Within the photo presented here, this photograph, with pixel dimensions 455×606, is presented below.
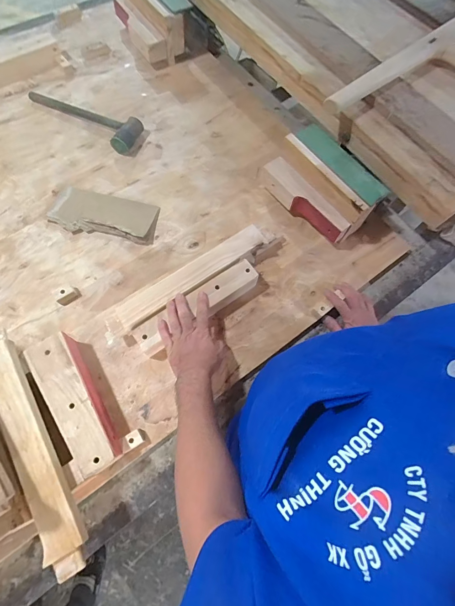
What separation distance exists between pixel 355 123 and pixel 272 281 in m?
0.38

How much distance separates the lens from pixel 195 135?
2.981ft

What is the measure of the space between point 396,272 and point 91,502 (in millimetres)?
802

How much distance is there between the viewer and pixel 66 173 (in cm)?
83.4

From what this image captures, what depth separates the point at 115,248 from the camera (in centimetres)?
75.7

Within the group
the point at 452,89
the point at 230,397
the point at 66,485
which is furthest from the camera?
the point at 452,89

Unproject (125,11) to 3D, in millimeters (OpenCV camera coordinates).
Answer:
(-320, -918, 1031)

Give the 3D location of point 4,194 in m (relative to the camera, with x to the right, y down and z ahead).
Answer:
(-0.543, -0.266, 0.800)

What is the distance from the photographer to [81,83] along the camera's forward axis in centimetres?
98.3

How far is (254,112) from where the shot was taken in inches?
36.02

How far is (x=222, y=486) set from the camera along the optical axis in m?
0.40

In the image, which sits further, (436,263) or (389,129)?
(436,263)

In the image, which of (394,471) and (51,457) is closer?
(394,471)

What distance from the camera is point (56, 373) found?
0.58m

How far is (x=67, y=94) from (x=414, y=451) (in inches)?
46.38

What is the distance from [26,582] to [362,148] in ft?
3.42

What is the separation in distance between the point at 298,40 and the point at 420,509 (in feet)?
3.26

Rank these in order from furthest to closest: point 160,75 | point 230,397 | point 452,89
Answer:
1. point 160,75
2. point 452,89
3. point 230,397

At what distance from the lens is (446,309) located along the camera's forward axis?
0.32 m

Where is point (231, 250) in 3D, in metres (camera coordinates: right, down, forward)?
(0.009, -0.111, 0.692)

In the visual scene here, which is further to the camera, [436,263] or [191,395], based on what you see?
[436,263]

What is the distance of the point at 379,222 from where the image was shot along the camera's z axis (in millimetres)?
811

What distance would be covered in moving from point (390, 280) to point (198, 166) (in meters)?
0.56
